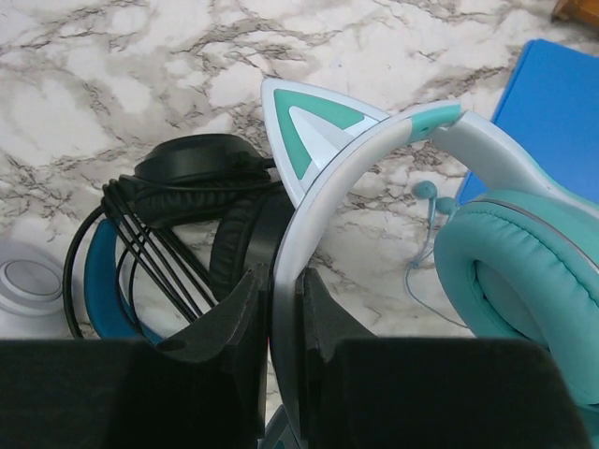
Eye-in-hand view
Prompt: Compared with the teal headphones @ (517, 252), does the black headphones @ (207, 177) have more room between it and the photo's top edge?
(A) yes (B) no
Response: B

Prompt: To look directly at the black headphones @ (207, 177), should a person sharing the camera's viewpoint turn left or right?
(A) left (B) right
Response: A

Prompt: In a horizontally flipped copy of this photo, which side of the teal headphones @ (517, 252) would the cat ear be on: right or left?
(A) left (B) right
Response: B

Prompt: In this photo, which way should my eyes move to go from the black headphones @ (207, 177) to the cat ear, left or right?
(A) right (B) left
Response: A

